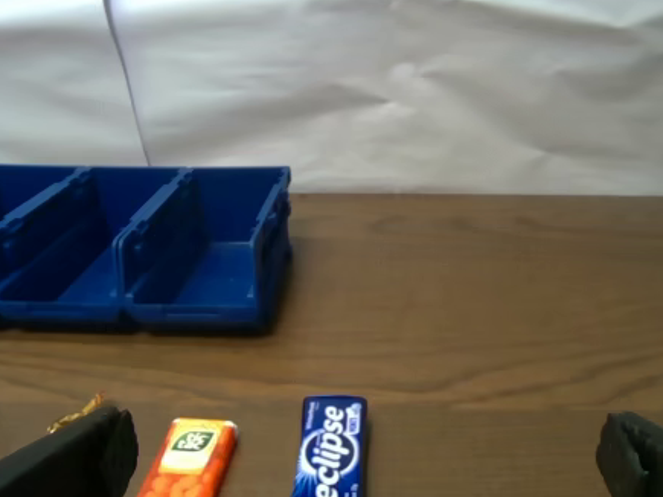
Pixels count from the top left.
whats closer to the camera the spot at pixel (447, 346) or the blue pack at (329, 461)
The blue pack at (329, 461)
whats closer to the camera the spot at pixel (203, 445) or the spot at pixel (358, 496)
The spot at pixel (358, 496)
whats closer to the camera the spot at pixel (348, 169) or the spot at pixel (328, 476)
The spot at pixel (328, 476)
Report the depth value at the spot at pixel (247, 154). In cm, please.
58.5 cm
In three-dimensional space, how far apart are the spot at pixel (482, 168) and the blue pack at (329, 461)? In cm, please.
40.5 cm
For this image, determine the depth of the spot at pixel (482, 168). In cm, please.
56.2 cm
